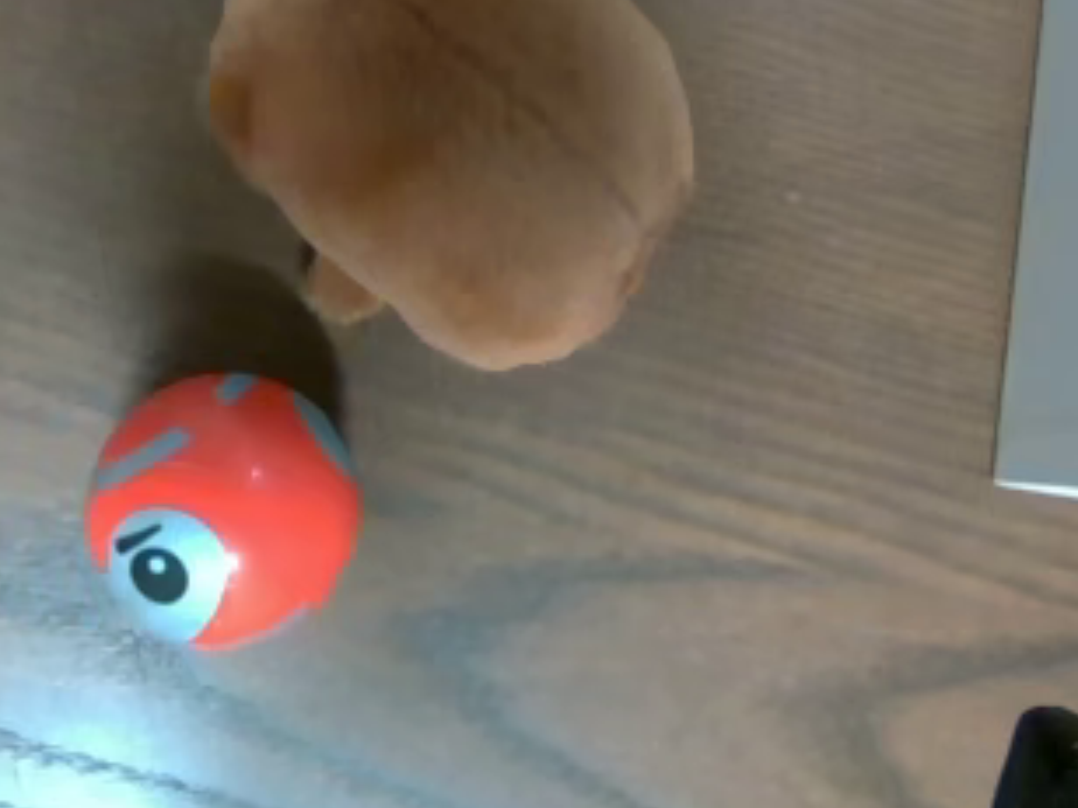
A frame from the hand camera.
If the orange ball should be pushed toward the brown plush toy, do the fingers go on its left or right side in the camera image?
left
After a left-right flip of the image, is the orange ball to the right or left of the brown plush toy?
right
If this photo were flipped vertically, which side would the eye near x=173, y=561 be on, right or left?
left
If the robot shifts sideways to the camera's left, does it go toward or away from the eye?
toward
